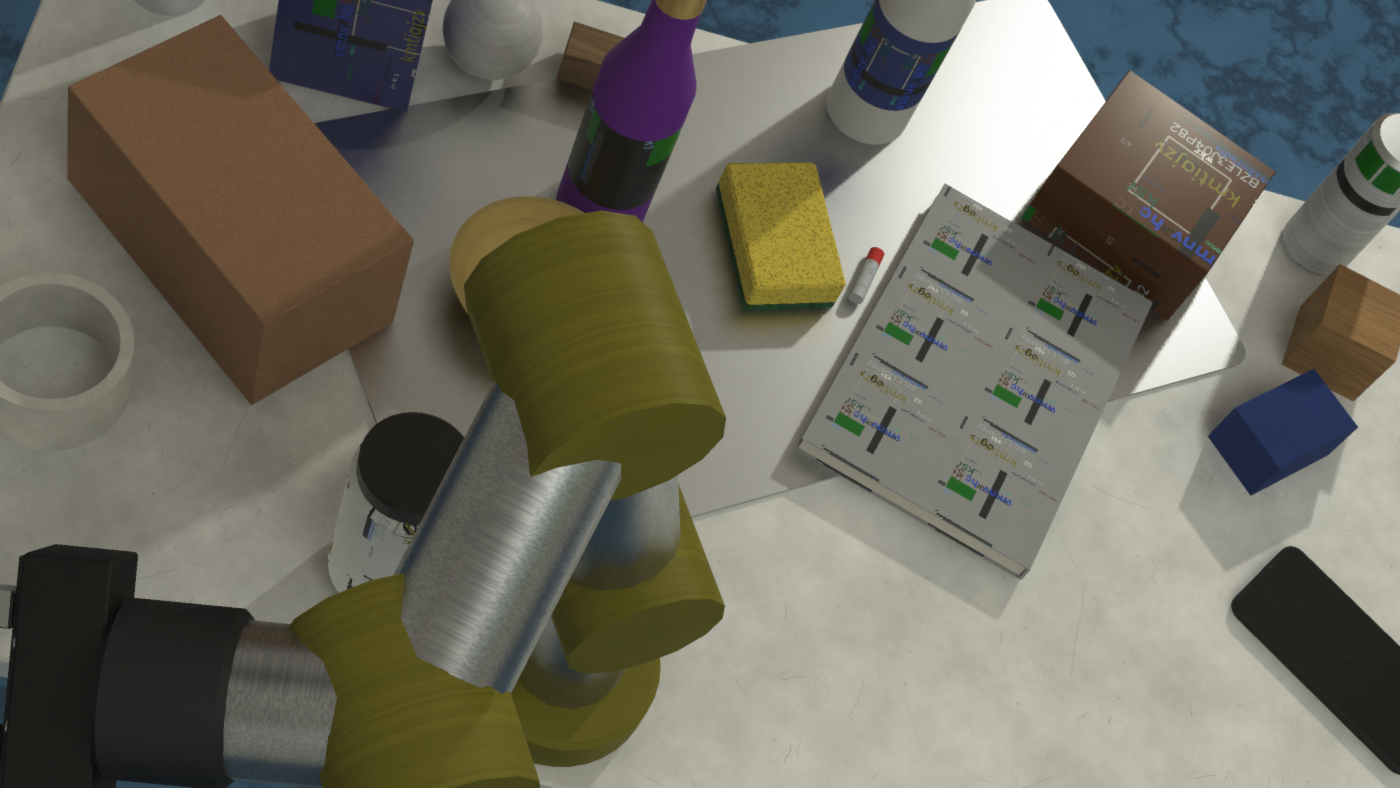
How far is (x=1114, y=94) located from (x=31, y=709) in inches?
35.77

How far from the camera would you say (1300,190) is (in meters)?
2.527

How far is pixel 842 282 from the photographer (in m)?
1.404

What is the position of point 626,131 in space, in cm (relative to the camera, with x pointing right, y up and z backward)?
(-4.5, 15.9, -130.4)

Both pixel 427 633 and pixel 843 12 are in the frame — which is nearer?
pixel 427 633

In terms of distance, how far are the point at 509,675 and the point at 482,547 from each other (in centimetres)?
5.7

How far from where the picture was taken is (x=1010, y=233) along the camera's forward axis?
147.7cm

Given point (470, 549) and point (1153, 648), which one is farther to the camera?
point (1153, 648)

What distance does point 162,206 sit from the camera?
1.230 metres

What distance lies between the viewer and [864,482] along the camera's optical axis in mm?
1362

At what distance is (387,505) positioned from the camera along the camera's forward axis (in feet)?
3.692

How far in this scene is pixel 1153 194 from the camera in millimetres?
1462

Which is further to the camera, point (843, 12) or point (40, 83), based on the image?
point (843, 12)

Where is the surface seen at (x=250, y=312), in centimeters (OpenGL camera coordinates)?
(-25.3, 4.6, -121.0)

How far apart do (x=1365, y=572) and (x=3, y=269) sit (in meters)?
0.897

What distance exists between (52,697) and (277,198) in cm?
44.7

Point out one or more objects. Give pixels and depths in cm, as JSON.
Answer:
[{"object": "sponge", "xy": [780, 236], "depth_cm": 141.0}, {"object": "cube", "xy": [1346, 332], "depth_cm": 146.0}]

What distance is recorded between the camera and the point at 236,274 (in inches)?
47.81
